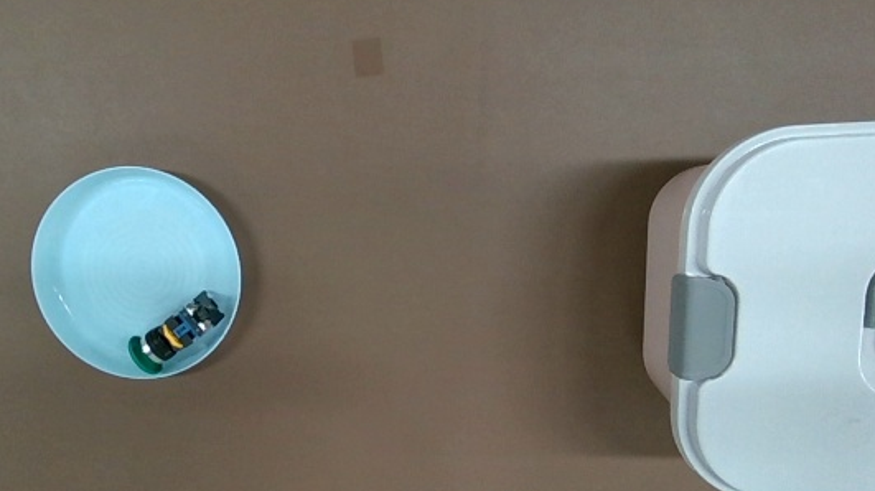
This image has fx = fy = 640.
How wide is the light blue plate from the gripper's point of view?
Approximately 18.1 centimeters
